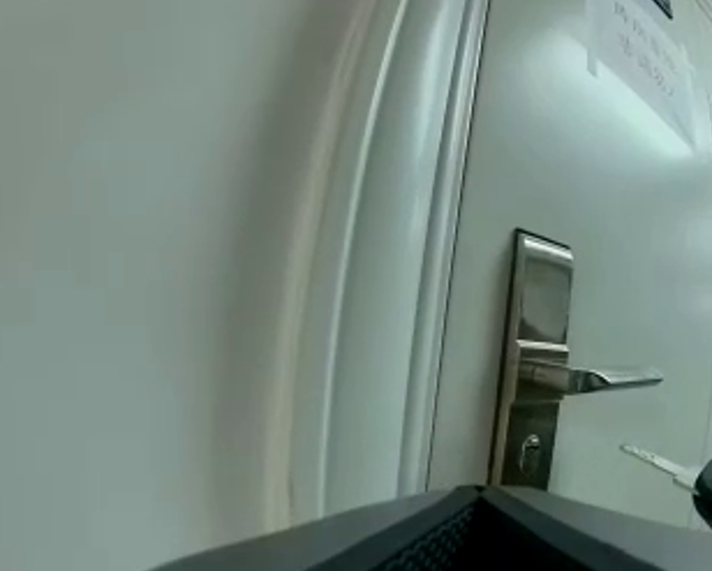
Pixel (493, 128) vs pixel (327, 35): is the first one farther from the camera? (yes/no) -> Yes
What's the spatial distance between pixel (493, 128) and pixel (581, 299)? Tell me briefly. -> About 0.189 m.
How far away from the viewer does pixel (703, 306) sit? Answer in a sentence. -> I'd say 0.375 m.
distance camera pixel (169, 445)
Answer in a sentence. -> It's roughly 0.203 m from the lens.
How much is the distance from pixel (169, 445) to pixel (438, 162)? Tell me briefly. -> Straight line: 0.264 m.
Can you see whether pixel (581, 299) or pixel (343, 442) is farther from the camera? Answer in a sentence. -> Pixel (581, 299) is further away.
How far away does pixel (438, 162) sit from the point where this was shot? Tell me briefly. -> Looks like 0.261 m.
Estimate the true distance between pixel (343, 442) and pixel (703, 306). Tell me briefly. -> 0.585 m
